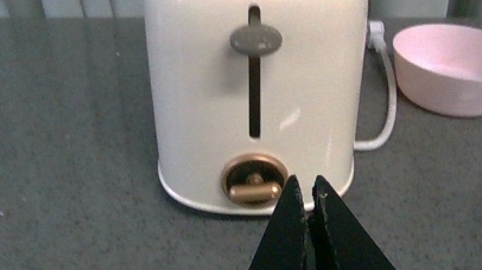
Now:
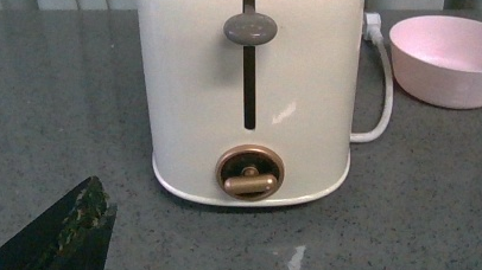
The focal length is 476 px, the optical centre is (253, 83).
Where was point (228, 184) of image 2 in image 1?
[233, 192]
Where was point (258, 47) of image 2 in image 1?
[263, 58]
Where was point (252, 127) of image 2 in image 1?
[257, 136]
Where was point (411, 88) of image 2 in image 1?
[414, 96]
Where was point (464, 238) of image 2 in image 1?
[468, 246]
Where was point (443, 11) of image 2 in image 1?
[446, 19]
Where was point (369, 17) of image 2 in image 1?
[373, 25]
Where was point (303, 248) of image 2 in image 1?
hidden
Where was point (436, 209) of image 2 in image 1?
[439, 217]
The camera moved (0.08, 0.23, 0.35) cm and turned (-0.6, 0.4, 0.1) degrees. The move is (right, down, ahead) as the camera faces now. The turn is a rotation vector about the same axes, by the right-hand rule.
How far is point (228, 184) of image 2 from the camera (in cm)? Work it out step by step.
Same point in image 1: (233, 192)
Lens distortion: small
With the camera's turn undone = (233, 192) rotated by (0.6, -0.4, -0.1) degrees = (230, 187)
Parallax in y = 187 - 184 = 3 px, too small to triangulate
Estimated depth ~ 26.5 cm
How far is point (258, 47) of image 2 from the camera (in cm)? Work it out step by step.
Same point in image 1: (263, 58)
Lens distortion: small
With the camera's turn undone = (263, 58) rotated by (0.6, -0.4, -0.1) degrees = (260, 53)
Parallax in y = 53 - 47 = 6 px, too small to triangulate
Estimated depth ~ 23.8 cm
